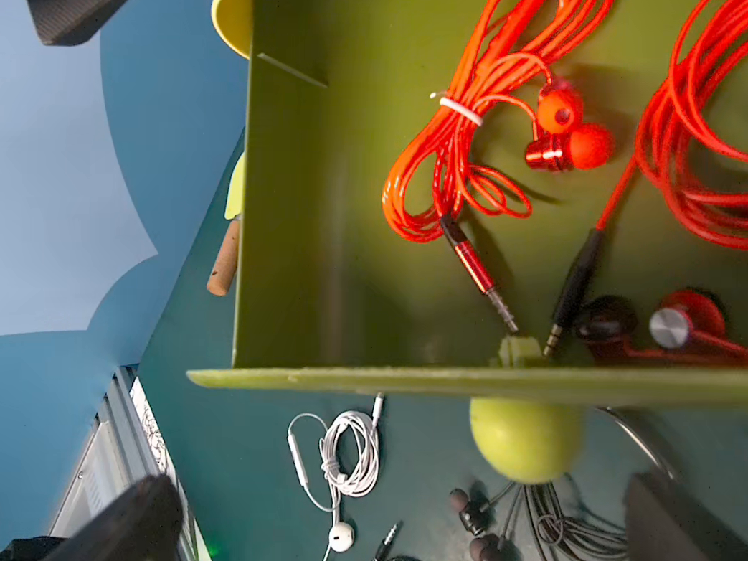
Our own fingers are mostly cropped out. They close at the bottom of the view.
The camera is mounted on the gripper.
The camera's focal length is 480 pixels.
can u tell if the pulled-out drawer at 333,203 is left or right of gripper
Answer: left
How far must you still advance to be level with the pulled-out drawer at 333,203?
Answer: 11.4 cm
